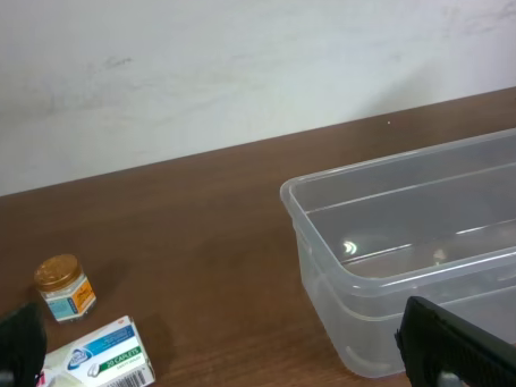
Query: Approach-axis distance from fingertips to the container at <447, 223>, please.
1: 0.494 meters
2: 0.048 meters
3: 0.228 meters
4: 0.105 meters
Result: 3
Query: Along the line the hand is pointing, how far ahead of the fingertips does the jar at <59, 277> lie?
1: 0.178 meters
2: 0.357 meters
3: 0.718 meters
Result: 1
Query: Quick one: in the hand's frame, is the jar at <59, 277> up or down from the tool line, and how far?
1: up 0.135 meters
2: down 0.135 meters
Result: 2
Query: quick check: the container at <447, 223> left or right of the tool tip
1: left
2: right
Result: 2
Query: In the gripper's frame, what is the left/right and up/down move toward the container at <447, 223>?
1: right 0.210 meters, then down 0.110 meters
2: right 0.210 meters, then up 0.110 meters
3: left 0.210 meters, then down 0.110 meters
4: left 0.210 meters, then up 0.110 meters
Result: 1
